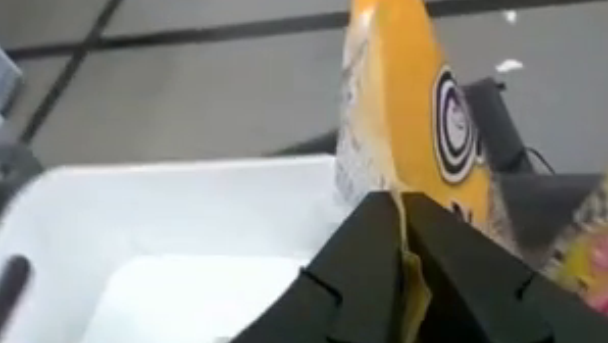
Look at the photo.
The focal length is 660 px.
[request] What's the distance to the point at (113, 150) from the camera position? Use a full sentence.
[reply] The point at (113, 150) appears at a camera distance of 1905 mm.
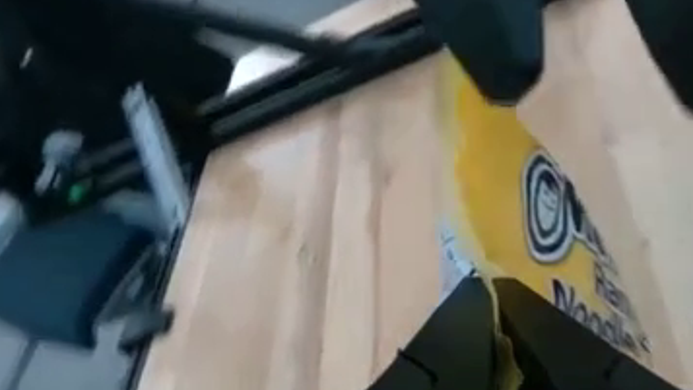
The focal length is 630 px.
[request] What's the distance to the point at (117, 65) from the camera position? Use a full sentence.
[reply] The point at (117, 65) appears at a camera distance of 670 mm.
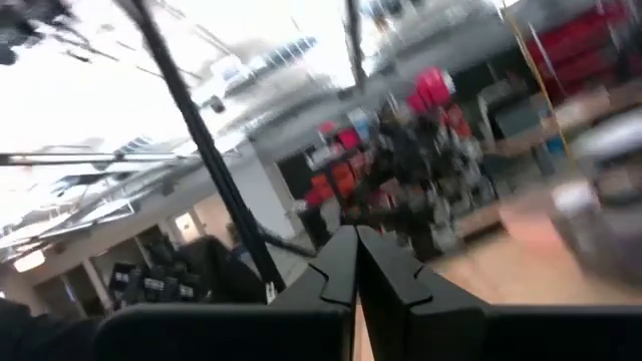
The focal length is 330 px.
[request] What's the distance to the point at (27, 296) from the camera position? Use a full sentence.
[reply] The point at (27, 296) appears at a camera distance of 4446 mm.
